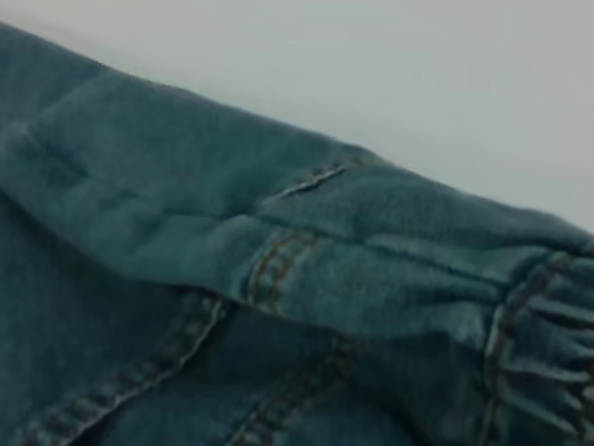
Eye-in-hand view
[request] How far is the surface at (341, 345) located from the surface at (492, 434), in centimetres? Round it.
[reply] 5 cm
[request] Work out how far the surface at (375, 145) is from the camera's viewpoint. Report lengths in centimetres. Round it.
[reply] 32 cm
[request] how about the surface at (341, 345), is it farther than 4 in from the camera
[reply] yes
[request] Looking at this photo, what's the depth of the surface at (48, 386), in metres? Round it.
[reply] 0.24 m
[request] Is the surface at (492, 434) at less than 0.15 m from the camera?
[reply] no
